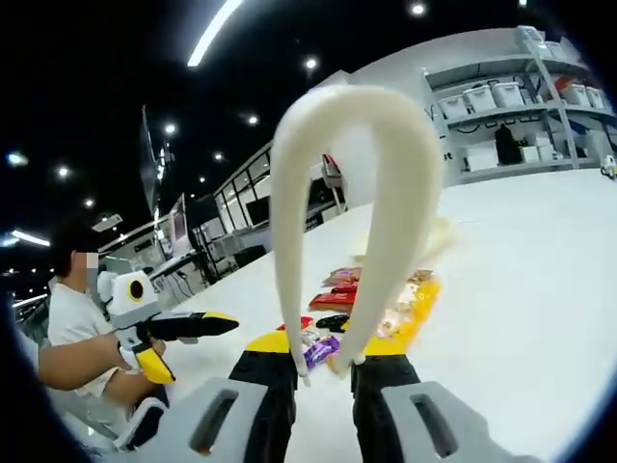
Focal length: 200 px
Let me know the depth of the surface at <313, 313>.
Depth: 27.4 cm.

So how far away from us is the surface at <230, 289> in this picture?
It's roughly 50.6 cm from the lens.

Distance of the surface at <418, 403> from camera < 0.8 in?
no

